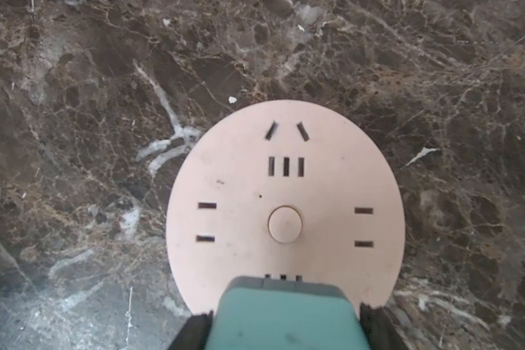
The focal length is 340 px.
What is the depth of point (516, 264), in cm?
16.4
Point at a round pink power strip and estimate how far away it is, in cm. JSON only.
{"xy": [284, 196], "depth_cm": 14.2}
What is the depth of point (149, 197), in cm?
17.2
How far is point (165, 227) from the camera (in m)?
0.170
